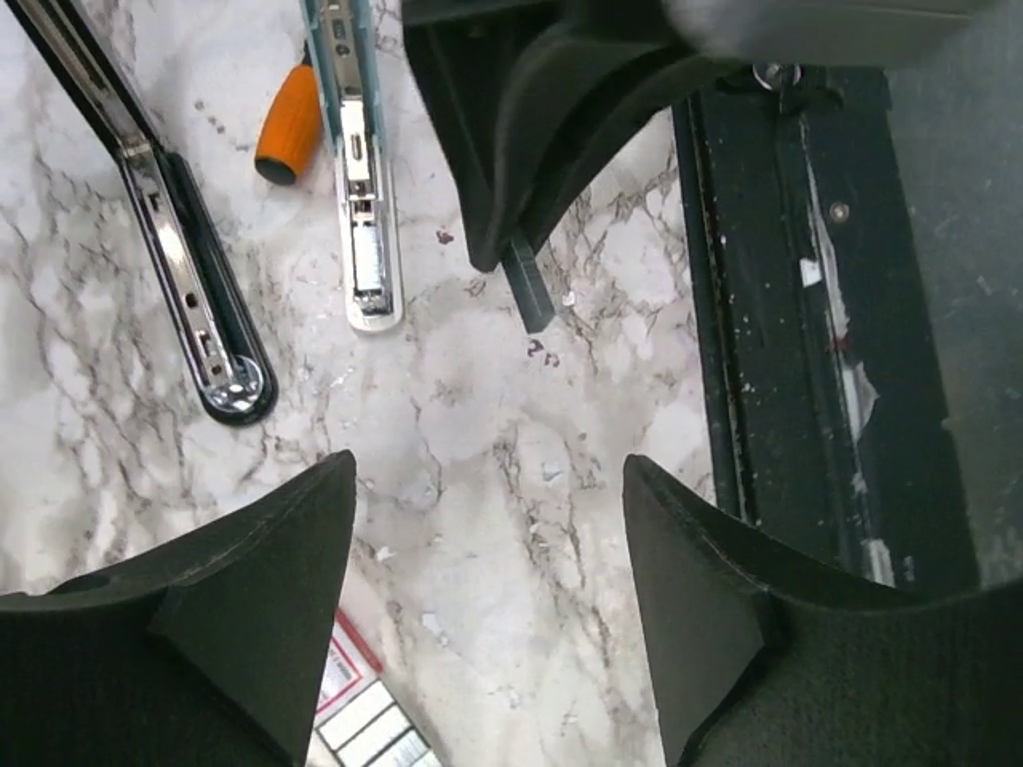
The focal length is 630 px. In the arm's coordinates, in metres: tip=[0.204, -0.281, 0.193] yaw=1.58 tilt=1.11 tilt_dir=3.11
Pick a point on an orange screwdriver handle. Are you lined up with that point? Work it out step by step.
Orange screwdriver handle: at (290, 139)
Where the gripper would land if lowered vertically: (475, 508)
Offset right in the image ≈ -0.098 m
Offset up in the image ≈ 0.185 m
Image right, in the arm's axes = (cos(yaw), sin(yaw)) = (cos(1.58), sin(1.58)) = (-0.009, 1.000)
Image up, in the arm's axes = (-sin(yaw), cos(yaw)) = (-1.000, -0.009)
Move = offset right × image right + offset up × image up = -0.098 × (-0.009, 1.000) + 0.185 × (-1.000, -0.009) = (-0.184, -0.100) m
Target = tip + move = (0.204, -0.281) + (-0.184, -0.100) = (0.020, -0.381) m
Distance to move = √((-0.184)² + (-0.100)²) = 0.209 m
Lined up (within 0.02 m)? 0.209 ≥ 0.02, so no
